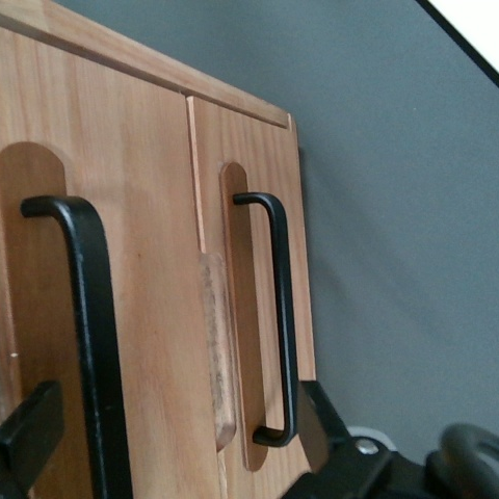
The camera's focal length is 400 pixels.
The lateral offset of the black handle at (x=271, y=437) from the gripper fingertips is 2 in to the right.
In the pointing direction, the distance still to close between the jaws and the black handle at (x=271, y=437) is 4 in.
